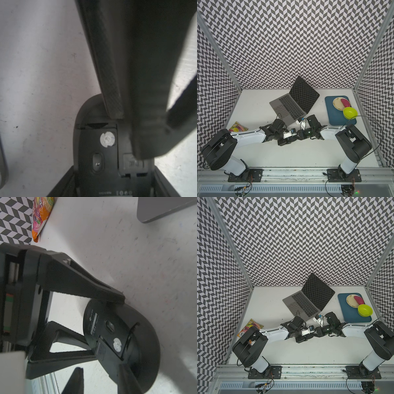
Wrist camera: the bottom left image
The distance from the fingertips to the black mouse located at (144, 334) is 4.6 cm.
